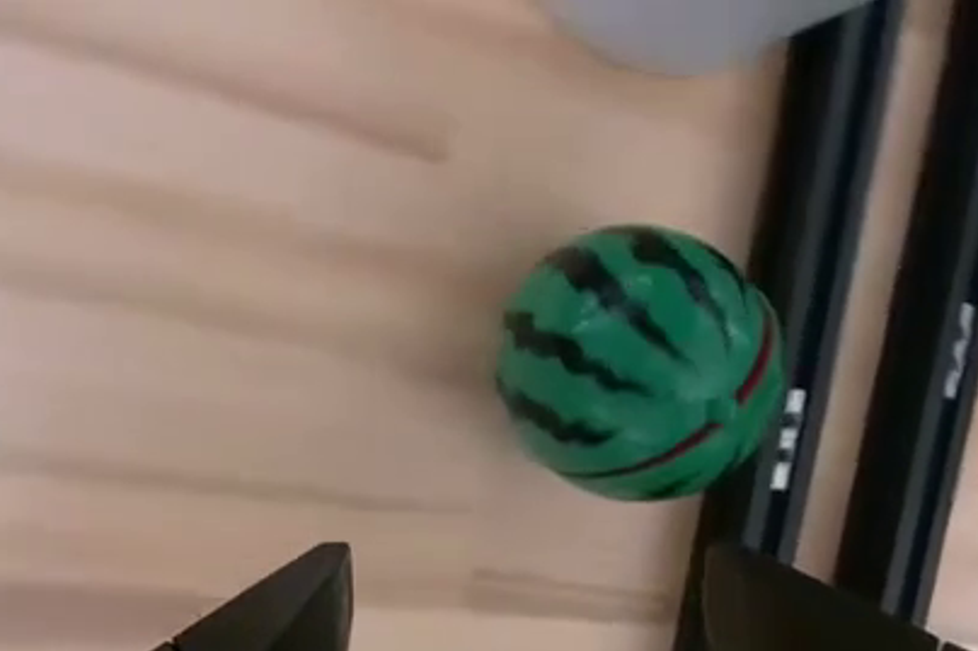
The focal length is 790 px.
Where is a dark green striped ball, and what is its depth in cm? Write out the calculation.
Position in the image: (637, 361)
Edge pixels: (538, 264), (737, 463)
Span in pixels = √((737 − 538)² + (463 − 264)²) = 281 px
True span ≈ 6.0 cm
Depth = focal length × true span ÷ span in pixels = 790 × 6.0 ÷ 281 = 16.9 cm
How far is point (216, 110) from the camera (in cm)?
17.5
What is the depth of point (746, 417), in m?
0.164
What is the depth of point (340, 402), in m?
0.191
